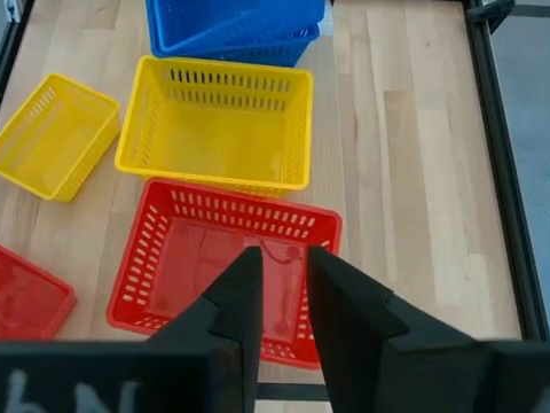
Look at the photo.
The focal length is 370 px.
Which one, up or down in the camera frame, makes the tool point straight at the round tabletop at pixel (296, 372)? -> not in view
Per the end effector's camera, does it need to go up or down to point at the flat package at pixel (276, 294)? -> flat package not visible
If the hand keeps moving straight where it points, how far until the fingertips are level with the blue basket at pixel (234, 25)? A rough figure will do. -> approx. 27 cm
